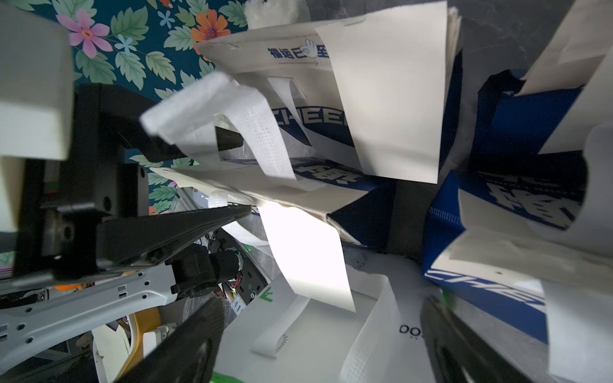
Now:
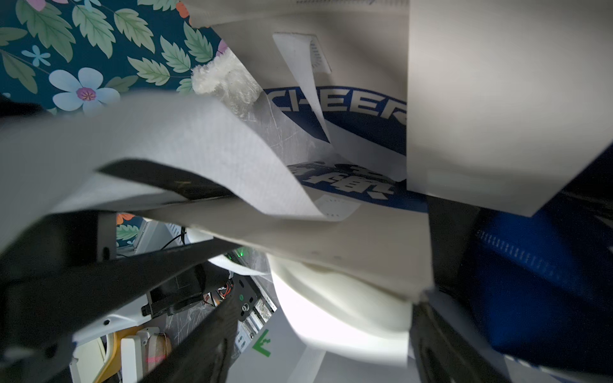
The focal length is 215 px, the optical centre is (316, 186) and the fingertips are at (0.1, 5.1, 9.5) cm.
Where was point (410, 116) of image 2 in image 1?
[348, 119]
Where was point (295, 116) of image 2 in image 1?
[288, 128]
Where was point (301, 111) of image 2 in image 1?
[291, 124]
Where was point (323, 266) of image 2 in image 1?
[288, 204]
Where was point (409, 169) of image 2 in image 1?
[359, 157]
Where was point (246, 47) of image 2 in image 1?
[254, 84]
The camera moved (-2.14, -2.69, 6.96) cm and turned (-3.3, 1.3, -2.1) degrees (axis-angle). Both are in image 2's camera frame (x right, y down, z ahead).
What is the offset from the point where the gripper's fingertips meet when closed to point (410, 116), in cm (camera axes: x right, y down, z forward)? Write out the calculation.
In image 1: (348, 119)
Lens distortion: small
Corrected for the turn = (348, 119) rotated by (3.3, -1.3, 2.1) degrees = (346, 107)
Parallax in x = 346 - 410 = -64 px
Pixels from centre = 346 - 316 = 30 px
Depth = (focal length * move right - pixels from centre * move ahead) / parallax = (215 * (-2.14) - 30 * 6.96) / (-64) = (-460.1 - 208.8) / (-64) = -668.9 / (-64) = 10.5 cm
Right of the camera ≈ 4.6 cm
Down from the camera ≈ -3.2 cm
From the fingertips = (right, down, depth) - fingertips = (4.6, -3.2, 10.5) - (0.1, 5.1, 9.5) = (4.5, -8.3, 1.0) cm
Between the fingers? no
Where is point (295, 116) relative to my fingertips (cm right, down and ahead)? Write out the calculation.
In image 1: (288, 128)
Lens distortion: small, but non-square pixels can throw off triangulation
Depth ≈ 19.9 cm
Right of the camera ≈ -1.9 cm
Down from the camera ≈ -6.1 cm
From the fingertips = (right, down, depth) - fingertips = (-1.9, -6.1, 19.9) - (0.1, 5.1, 9.5) = (-2.0, -11.2, 10.4) cm
Between the fingers? no
